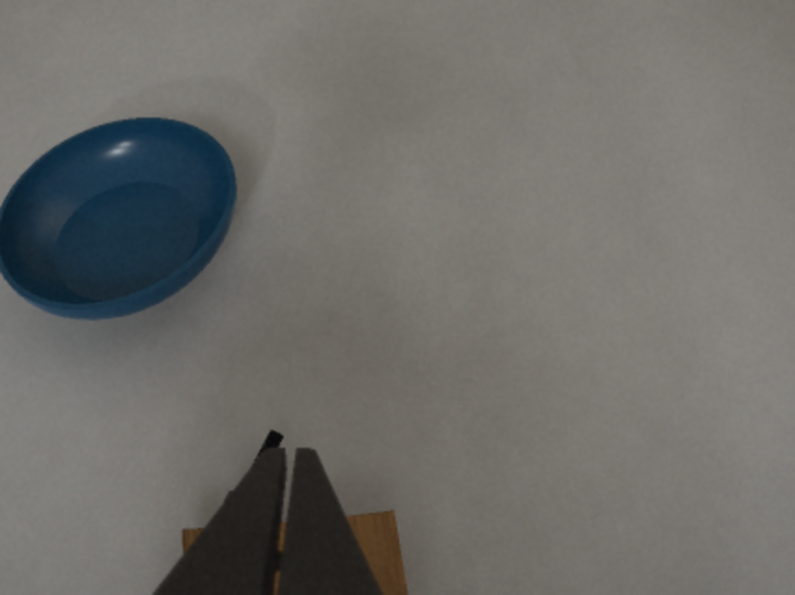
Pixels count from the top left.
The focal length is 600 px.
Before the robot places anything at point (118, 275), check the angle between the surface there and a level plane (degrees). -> 0
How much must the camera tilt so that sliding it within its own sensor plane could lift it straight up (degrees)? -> 55
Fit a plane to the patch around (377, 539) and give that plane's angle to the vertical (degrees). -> 90
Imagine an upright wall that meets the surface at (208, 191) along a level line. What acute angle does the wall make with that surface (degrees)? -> 51
